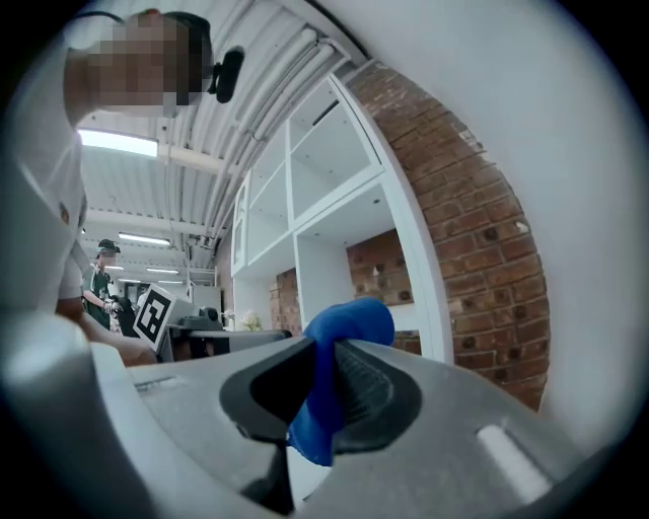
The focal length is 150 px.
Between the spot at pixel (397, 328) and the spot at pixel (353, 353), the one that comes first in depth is the spot at pixel (353, 353).
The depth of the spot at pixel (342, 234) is 44.9 cm.
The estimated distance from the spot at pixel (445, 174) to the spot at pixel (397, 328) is 52.8 cm.
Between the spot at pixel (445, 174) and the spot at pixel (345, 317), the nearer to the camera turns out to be the spot at pixel (345, 317).
